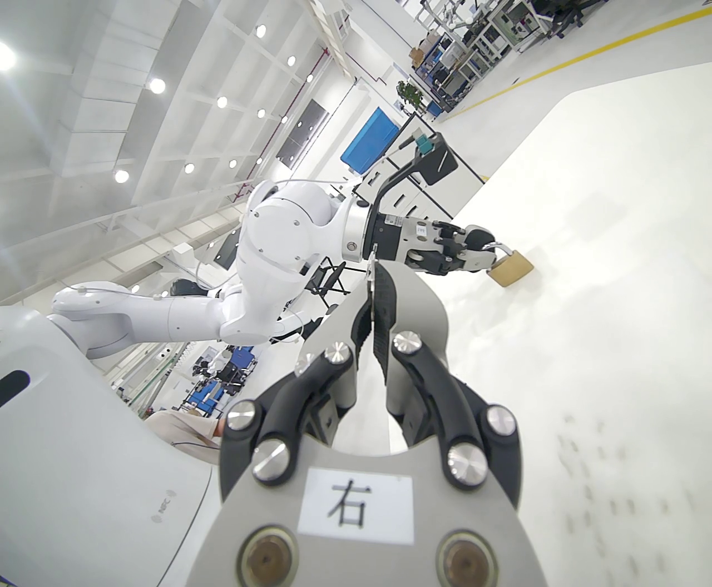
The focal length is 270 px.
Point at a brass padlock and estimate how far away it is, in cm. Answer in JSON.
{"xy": [513, 265], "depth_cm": 31.5}
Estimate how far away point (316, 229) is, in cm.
29.6
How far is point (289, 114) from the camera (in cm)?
567.2
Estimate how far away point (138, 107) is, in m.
3.218
